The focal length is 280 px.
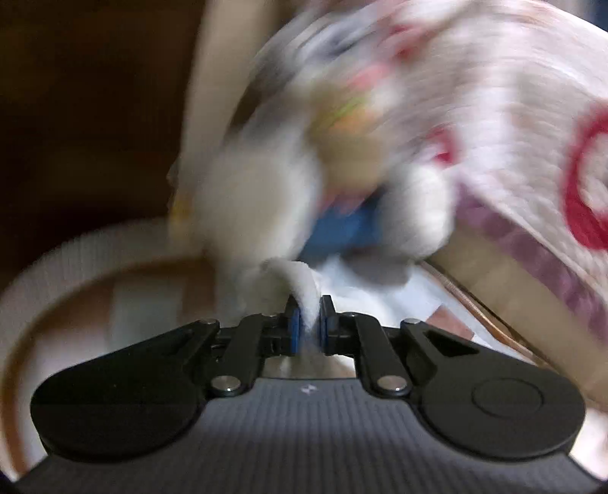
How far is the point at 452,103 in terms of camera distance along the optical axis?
0.342 m

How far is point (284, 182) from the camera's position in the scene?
208 millimetres

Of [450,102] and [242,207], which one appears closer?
[242,207]

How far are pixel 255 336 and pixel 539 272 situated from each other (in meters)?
0.417

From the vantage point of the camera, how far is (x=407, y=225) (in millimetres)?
295

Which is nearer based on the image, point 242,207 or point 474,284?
point 242,207

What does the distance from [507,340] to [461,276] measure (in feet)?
0.447

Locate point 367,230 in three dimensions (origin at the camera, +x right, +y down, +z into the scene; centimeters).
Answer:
(7.1, -0.5, 33.4)

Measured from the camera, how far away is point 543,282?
0.301 meters

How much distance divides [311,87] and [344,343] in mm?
263

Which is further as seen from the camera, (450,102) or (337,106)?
(450,102)

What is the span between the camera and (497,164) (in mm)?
339

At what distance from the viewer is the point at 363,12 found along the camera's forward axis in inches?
10.48

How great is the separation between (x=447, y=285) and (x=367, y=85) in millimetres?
335

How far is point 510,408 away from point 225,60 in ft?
1.401

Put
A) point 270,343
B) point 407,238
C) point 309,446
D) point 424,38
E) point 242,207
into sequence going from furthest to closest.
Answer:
point 424,38, point 407,238, point 242,207, point 270,343, point 309,446

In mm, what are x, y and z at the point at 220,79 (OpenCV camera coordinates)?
(-118, -210, 334)

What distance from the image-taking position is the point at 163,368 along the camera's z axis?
0.062m

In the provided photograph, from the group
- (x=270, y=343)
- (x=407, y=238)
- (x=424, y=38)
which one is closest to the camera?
(x=270, y=343)

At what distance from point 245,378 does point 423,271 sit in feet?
1.440

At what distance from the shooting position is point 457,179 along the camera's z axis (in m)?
0.341

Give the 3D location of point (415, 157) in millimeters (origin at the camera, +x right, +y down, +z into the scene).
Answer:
(127, -90, 309)

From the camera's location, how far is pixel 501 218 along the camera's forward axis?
1.143 feet
